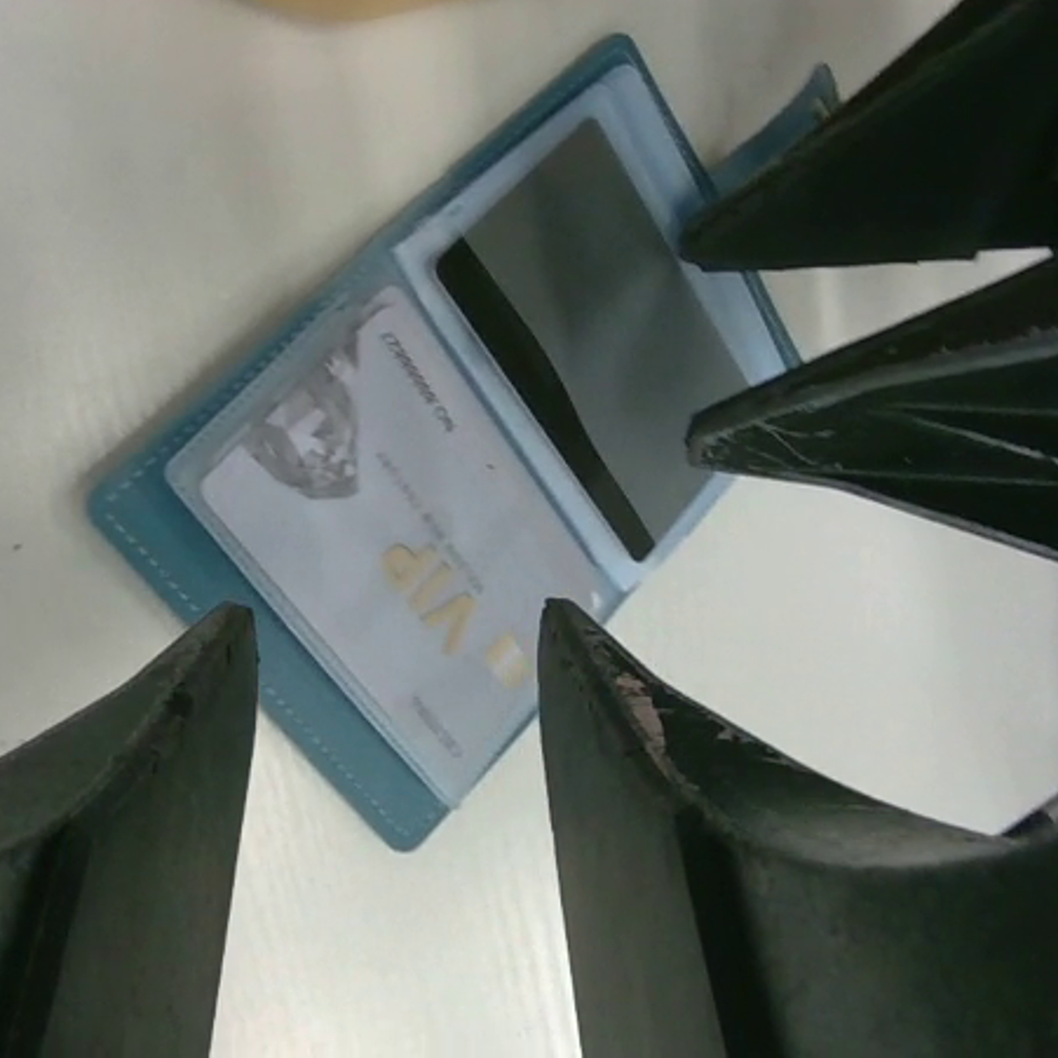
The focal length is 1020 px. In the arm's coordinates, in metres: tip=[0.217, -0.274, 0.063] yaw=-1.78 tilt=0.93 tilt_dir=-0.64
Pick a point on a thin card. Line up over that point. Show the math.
Thin card: pixel (374, 496)
Where the gripper would land: (277, 585)
Offset right in the image ≈ 0.020 m
Offset up in the image ≈ 0.017 m
Image right, in the arm's axes = (cos(yaw), sin(yaw)) = (cos(-1.78), sin(-1.78)) = (-0.208, -0.978)
Image up, in the arm's axes = (-sin(yaw), cos(yaw)) = (0.978, -0.208)
Move = offset right * image right + offset up * image up = 0.020 * (-0.208, -0.978) + 0.017 * (0.978, -0.208) = (0.012, -0.023) m
New position = tip + move = (0.217, -0.274) + (0.012, -0.023) = (0.229, -0.297) m
Distance to move = sqrt(0.012^2 + (-0.023)^2) = 0.026 m
Lined up before the move (within 0.02 m)? 0.026 >= 0.02, so no
